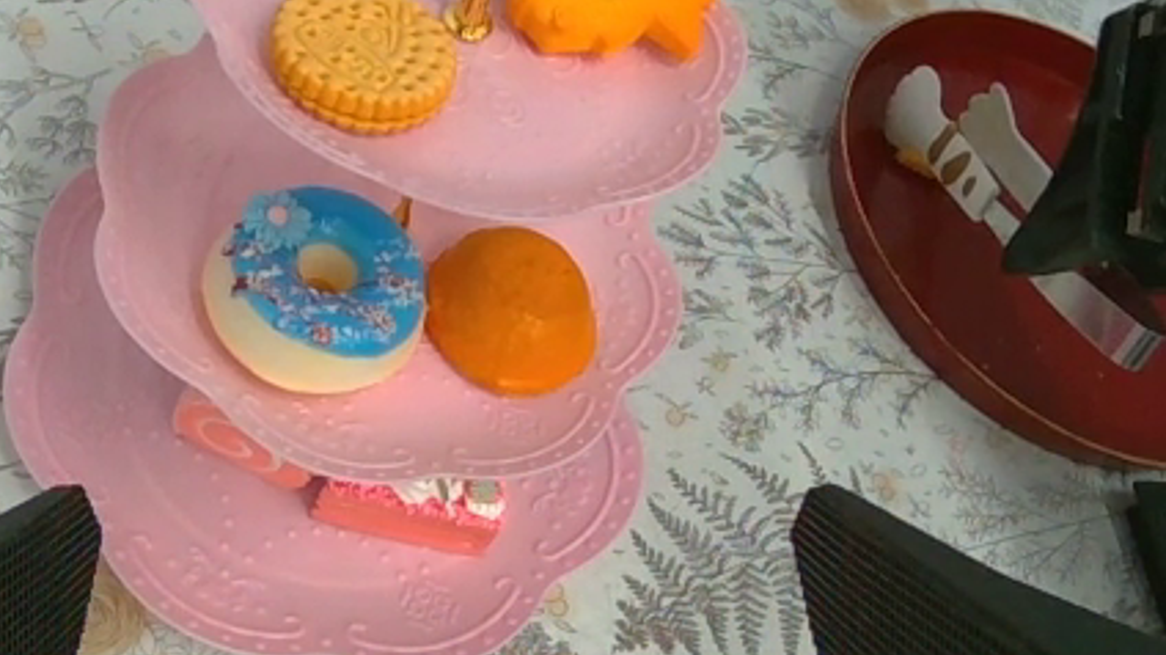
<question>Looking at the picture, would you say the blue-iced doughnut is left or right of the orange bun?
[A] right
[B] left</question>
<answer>[B]</answer>
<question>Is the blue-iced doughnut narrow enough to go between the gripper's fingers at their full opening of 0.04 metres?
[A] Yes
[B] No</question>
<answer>[B]</answer>
